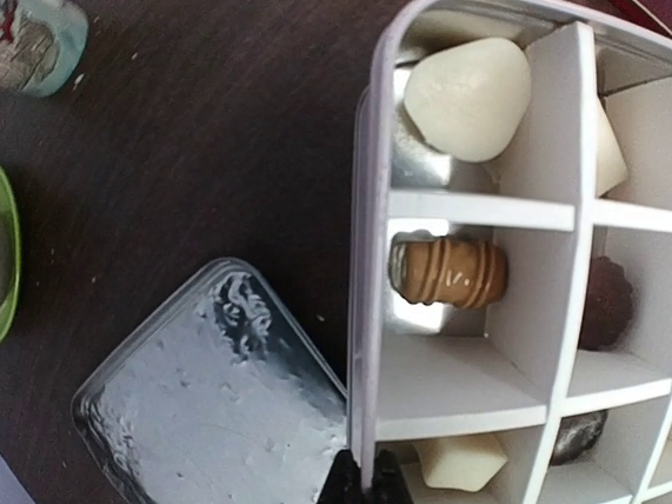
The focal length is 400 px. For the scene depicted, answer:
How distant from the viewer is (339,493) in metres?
0.070

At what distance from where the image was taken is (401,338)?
12.6 cm

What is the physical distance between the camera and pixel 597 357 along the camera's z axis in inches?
4.01

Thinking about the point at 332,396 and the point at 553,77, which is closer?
the point at 553,77

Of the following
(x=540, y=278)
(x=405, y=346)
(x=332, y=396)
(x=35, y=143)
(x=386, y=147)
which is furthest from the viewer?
(x=35, y=143)

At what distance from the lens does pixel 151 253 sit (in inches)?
8.29

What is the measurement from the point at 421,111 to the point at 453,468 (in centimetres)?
9.6

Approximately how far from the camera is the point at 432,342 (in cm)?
12.2

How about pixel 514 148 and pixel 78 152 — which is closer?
pixel 514 148

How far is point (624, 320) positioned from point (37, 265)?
34.3 cm

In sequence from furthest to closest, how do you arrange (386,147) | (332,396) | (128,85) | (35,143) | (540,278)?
(35,143)
(128,85)
(332,396)
(540,278)
(386,147)

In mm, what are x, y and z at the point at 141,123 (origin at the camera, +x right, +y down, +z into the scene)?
(-117, -77, 211)

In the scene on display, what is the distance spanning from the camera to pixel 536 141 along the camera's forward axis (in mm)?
89

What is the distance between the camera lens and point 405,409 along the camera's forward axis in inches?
3.24

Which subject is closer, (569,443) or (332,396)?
(569,443)

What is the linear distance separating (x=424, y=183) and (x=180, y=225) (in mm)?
142

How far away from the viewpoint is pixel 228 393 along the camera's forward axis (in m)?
0.200

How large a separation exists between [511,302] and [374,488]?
0.064 meters

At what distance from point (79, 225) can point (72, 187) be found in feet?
0.089

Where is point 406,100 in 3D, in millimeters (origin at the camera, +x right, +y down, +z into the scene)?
(18, -40, 99)

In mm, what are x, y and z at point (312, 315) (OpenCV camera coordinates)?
(-11, 30, 190)

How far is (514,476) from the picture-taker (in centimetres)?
8.8

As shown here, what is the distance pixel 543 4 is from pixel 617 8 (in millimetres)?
158
